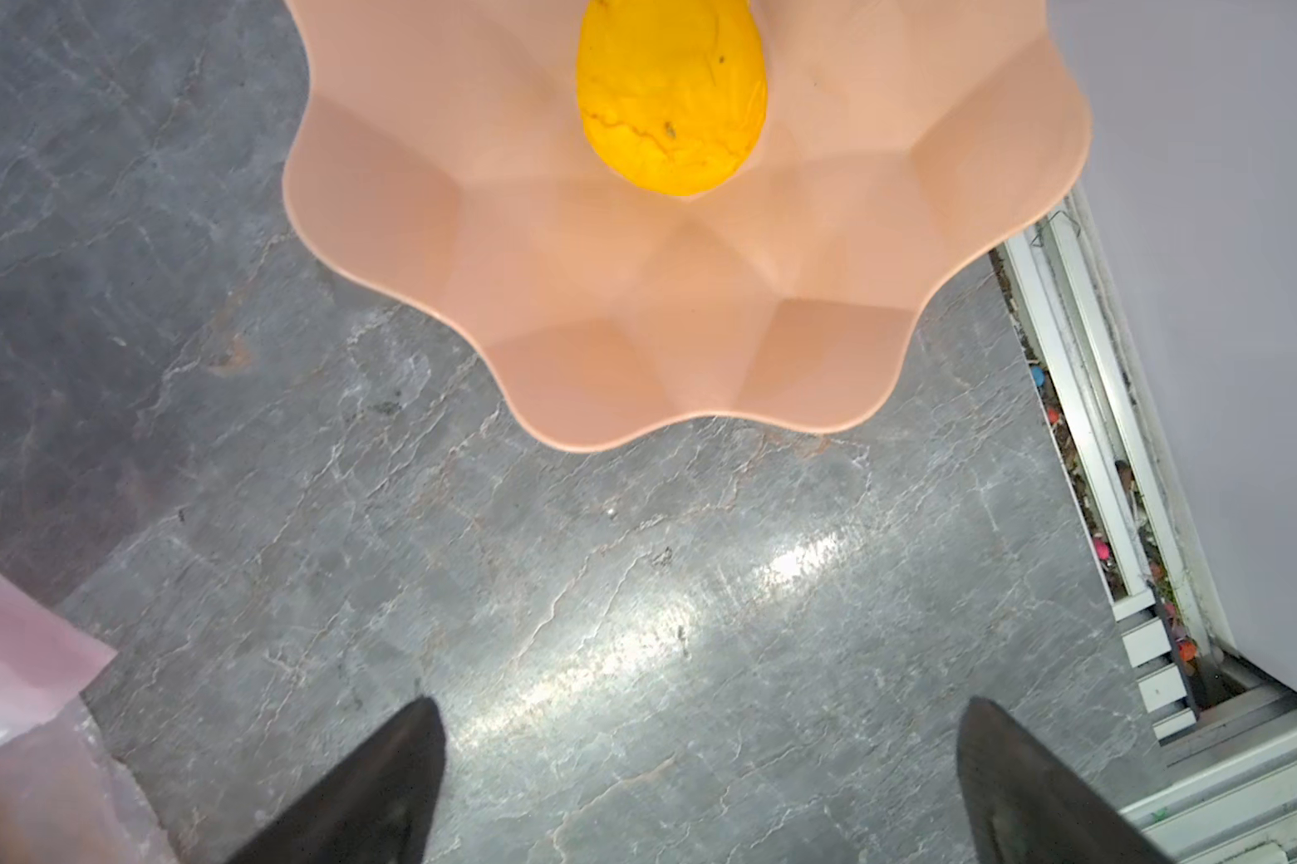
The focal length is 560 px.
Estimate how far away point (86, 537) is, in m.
0.258
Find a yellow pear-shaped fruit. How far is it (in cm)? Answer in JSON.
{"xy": [670, 42], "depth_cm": 16.5}
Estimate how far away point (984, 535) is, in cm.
26.8
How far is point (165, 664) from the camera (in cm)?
27.1
